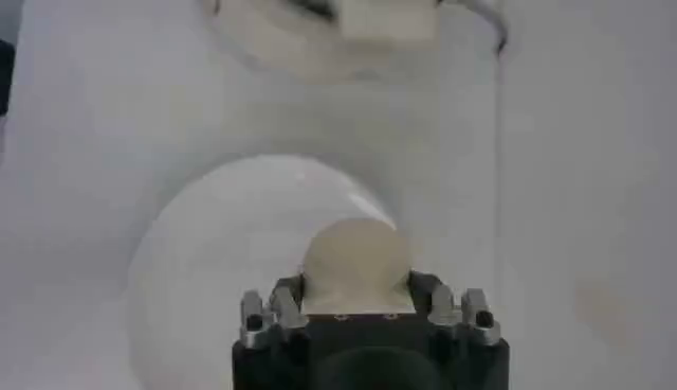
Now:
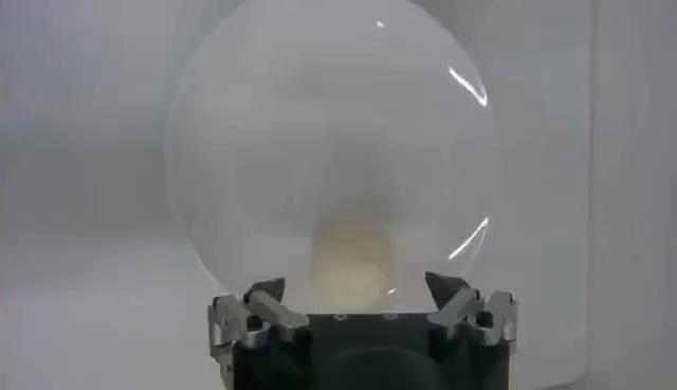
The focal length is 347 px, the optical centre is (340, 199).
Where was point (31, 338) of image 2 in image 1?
out of view
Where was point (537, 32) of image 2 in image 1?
[450, 178]
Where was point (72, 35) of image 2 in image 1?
[58, 199]
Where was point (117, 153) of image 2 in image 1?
[85, 293]
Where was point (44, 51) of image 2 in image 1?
[34, 213]
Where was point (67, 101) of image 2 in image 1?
[47, 252]
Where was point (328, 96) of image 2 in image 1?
[267, 241]
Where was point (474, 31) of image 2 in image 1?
[395, 180]
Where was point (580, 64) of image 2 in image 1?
[486, 202]
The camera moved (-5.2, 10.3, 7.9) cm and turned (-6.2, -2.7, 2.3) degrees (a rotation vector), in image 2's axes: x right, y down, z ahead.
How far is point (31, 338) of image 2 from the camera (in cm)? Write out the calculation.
Same point in image 1: out of view, so can't triangulate
Depth by eye ≈ 26.3 cm
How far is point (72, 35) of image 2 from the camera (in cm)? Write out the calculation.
Same point in image 1: (58, 199)
Lens distortion: small
With the camera's turn undone = (58, 199) rotated by (6.2, 2.7, -2.3) degrees = (83, 173)
Shift in y = 173 − 35 = 138 px
Pixels from centre = 173 − 199 = -26 px
Depth = (focal length × move down − pixels from centre × move ahead) / shift = (347 × 10.3 − (-26) × 7.9) / 138 = (3574.1 − (-205.4)) / 138 = 3779.5 / 138 = 27.4 cm
